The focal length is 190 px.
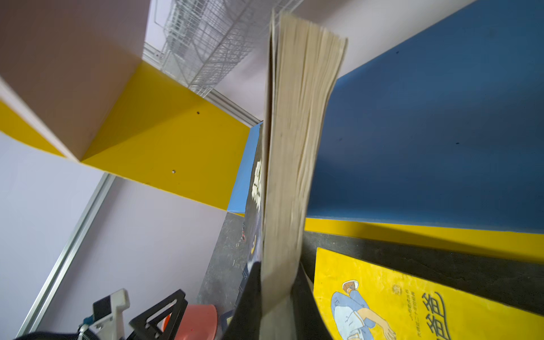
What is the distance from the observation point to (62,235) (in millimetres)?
517

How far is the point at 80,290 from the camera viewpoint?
53.2 centimetres

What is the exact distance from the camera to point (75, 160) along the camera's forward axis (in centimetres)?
27.5

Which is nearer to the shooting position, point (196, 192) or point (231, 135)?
point (196, 192)

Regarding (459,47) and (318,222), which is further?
(318,222)

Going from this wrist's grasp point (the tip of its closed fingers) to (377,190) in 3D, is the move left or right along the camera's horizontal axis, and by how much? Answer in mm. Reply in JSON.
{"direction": "right", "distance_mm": 103}

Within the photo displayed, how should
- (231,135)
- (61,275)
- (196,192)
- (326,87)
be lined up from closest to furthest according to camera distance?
(326,87) → (196,192) → (231,135) → (61,275)

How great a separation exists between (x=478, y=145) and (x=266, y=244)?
175 millimetres

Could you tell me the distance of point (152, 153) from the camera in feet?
1.119

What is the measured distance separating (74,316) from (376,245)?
79.4 cm

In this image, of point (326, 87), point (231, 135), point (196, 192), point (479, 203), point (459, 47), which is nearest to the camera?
point (326, 87)

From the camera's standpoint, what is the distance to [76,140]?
0.230 metres

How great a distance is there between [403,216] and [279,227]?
14.4 cm

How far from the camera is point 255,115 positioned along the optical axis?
79.4 cm

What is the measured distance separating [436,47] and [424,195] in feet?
0.474

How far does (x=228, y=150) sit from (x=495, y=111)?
39.8cm

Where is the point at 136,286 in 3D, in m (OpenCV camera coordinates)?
(-0.435, 0.362, 0.603)

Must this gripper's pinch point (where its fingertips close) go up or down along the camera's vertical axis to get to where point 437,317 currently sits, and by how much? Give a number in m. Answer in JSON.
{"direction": "down", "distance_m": 0.082}

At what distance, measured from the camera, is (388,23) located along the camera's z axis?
0.329 metres

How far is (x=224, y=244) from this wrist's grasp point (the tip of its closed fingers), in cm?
61.5

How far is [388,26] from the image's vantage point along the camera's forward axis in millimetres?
333

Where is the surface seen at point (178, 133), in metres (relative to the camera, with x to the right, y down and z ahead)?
(-0.188, -0.058, 0.373)

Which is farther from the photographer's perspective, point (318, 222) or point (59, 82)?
point (318, 222)

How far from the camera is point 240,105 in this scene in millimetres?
758

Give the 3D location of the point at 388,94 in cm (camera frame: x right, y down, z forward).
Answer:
(12.9, -7.4, 21.4)

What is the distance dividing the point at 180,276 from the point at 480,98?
0.830 metres

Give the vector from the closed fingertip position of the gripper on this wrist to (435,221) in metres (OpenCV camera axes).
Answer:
(0.126, -0.009, 0.053)
